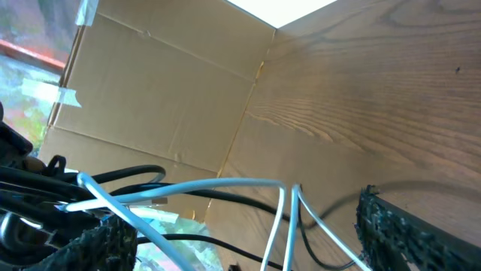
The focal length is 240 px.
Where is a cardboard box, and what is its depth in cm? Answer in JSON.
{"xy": [167, 53], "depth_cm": 82.8}
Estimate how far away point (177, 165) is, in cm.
91.2
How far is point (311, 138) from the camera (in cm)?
53.0
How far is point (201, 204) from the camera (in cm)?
96.5
